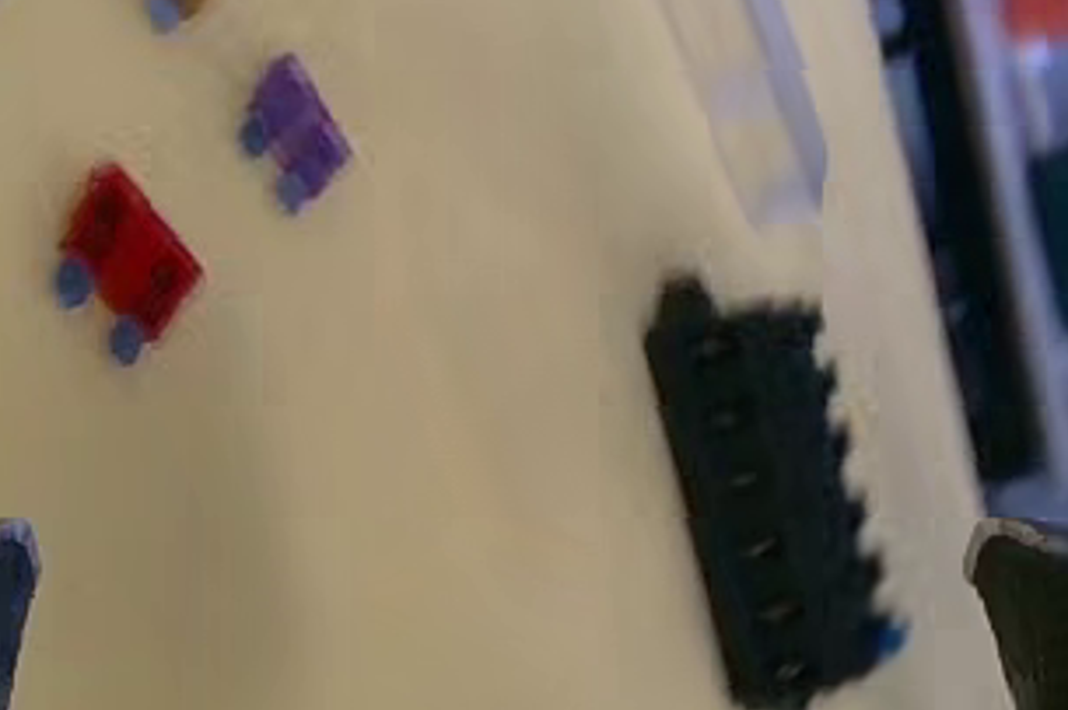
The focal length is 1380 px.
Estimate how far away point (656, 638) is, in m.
0.290
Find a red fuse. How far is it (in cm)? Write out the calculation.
Location: (124, 260)
Opposite edges: (71, 214), (172, 315)
Size in the image = √((172 - 71)² + (315 - 214)²) = 143 px
Real size ≈ 1.8 cm
Depth = focal length × real size / size in the image = 1380 × 1.8 / 143 = 17.4 cm
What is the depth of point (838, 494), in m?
0.317
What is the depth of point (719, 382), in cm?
31.4
